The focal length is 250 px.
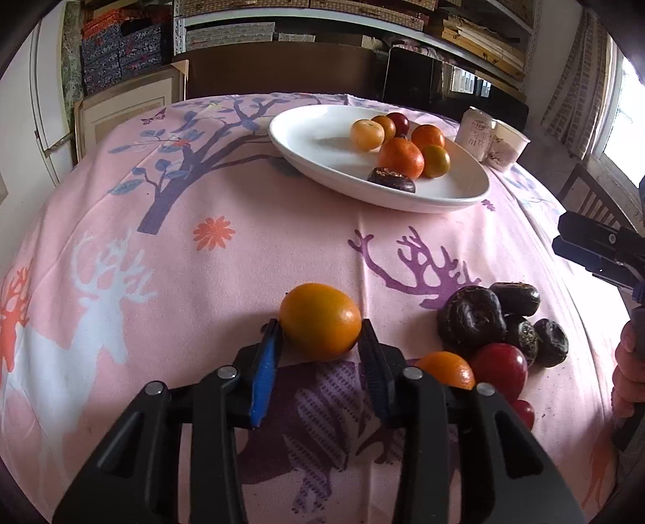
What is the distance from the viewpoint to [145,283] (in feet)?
0.442

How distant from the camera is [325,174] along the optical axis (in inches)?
6.86

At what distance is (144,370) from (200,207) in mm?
133

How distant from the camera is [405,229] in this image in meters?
0.193

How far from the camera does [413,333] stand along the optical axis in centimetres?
13.5

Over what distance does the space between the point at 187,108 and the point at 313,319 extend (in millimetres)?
478

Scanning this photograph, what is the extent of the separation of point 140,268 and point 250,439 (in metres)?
0.132

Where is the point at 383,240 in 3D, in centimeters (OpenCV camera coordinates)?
(4.8, -1.8, 18.0)

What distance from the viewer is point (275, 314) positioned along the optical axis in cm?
13.4

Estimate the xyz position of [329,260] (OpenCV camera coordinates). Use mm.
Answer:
(7, -3, 163)

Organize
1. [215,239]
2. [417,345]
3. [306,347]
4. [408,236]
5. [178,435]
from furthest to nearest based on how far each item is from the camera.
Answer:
[408,236] > [215,239] > [417,345] > [306,347] > [178,435]

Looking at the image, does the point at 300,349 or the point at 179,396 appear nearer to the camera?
the point at 179,396

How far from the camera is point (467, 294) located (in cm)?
13.2

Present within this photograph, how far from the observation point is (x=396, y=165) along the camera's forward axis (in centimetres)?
20.8

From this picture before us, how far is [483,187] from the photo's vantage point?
0.208 meters

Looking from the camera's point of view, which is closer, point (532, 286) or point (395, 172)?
point (532, 286)

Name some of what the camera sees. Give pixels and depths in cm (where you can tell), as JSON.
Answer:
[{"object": "small orange", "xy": [446, 369], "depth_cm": 9.3}, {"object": "orange citrus fruit", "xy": [321, 321], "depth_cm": 10.2}, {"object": "dark water chestnut", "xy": [391, 180]}, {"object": "white oval plate", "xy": [306, 133], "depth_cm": 27.4}]

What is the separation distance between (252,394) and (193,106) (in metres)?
0.501
